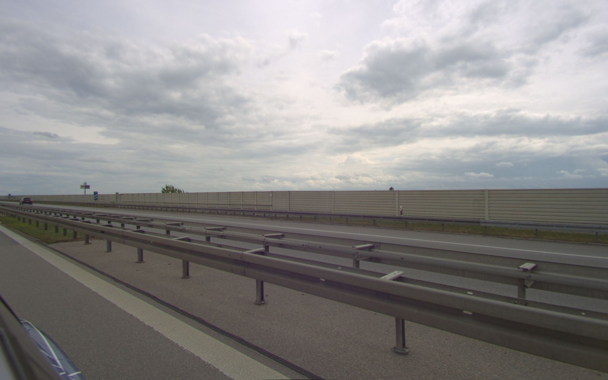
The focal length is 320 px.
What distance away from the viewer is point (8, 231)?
13828mm

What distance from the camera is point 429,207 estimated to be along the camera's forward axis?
61.1 ft

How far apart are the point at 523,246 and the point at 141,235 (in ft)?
45.4

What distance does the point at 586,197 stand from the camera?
1404 centimetres

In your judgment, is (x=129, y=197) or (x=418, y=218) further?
(x=129, y=197)

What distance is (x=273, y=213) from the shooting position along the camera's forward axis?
24668 mm

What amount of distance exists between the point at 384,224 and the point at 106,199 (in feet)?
178

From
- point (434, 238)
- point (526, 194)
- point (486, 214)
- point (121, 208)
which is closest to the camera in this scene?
point (434, 238)

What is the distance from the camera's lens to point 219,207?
31.9 metres

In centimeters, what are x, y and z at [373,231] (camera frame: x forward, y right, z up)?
(1644, 384, -217)

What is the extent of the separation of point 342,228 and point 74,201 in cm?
7351

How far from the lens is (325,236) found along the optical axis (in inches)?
529

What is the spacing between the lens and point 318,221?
888 inches

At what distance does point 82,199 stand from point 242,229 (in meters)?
65.6

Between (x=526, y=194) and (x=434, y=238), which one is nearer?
(x=434, y=238)

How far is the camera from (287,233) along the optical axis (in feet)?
47.3

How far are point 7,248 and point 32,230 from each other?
6117mm

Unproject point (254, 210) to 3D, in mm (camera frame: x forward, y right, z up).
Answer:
(28239, -4006, -1866)

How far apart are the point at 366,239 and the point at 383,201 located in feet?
29.7

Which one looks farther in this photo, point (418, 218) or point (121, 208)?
point (121, 208)

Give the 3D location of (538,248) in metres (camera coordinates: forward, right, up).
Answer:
(10.62, 8.04, -1.94)

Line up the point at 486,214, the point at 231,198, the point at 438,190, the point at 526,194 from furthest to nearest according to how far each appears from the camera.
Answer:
1. the point at 231,198
2. the point at 438,190
3. the point at 486,214
4. the point at 526,194

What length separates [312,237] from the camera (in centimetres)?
1251
